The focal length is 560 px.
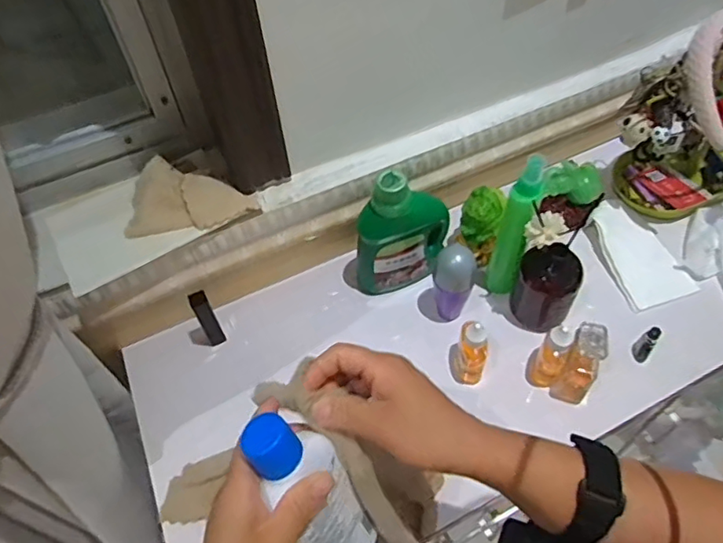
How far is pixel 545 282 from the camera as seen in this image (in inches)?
23.70

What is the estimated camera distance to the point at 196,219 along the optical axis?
23.21 inches

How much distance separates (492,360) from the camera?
656mm

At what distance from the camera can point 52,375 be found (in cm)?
47.6

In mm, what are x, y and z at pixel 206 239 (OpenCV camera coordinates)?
(-171, -36, 609)

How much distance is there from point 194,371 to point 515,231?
39.6 centimetres

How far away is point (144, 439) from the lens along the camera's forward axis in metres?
0.61

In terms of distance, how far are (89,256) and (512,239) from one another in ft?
1.50

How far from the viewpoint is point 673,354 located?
658mm

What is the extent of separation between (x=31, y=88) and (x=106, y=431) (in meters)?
0.35

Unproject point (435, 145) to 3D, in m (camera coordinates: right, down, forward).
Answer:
(0.091, -0.154, 0.671)

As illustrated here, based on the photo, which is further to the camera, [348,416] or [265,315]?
[265,315]

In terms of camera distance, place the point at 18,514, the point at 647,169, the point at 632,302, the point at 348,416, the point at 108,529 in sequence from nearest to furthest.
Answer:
the point at 348,416
the point at 18,514
the point at 108,529
the point at 632,302
the point at 647,169

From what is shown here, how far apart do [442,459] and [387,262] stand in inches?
12.18

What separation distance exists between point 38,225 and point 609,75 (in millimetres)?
735

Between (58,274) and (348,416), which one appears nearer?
(348,416)

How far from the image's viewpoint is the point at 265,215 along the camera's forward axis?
62.2 centimetres

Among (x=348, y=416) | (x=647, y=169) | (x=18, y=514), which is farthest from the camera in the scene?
(x=647, y=169)

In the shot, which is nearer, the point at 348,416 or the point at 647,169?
the point at 348,416

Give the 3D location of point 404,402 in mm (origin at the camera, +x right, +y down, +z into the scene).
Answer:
(28, 86, 379)

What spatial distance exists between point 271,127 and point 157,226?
16.1 cm

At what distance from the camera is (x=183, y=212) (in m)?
0.59

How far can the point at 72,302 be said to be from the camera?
58.1cm
